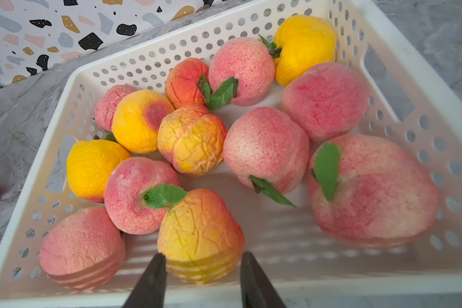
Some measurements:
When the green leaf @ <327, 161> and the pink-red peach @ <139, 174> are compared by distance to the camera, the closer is the green leaf.
